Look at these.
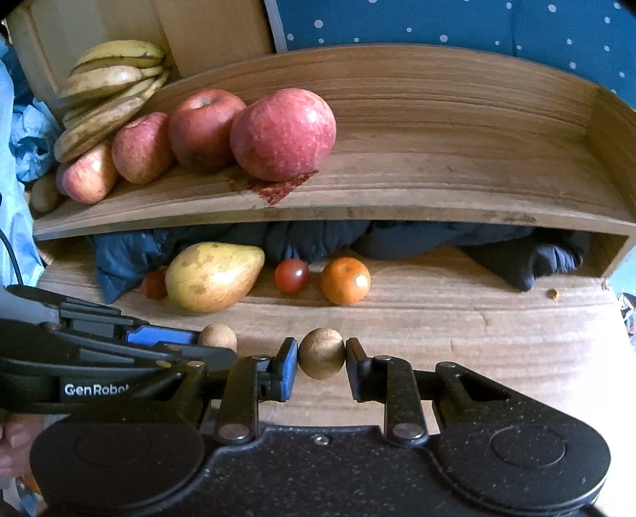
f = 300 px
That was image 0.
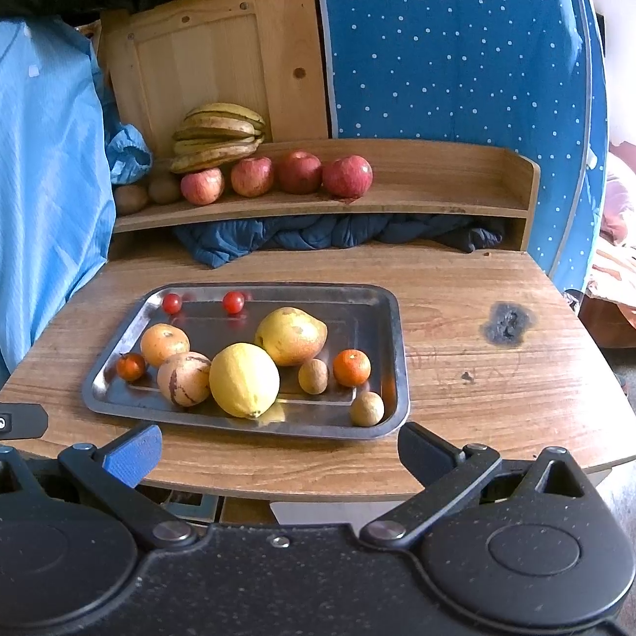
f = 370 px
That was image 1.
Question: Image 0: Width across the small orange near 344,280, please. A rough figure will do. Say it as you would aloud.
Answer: three centimetres

